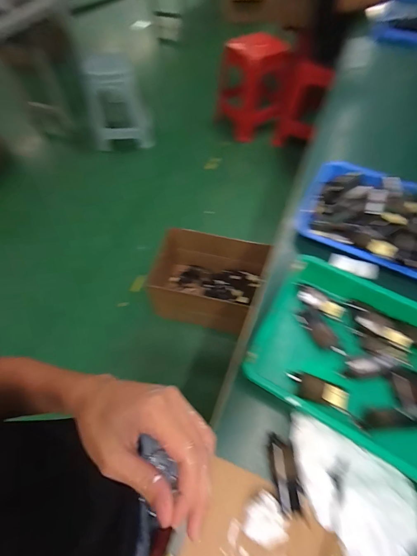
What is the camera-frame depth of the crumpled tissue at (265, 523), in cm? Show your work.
Edges: (265, 490), (265, 548)
Real size across the line of sight ≈ 7.2 cm
Size in pixels = 548 − 490 = 58 px
Focal length ≈ 260 px
Depth = focal length × real size / size in pixels = 260 × 7.2 / 58 = 32.3 cm
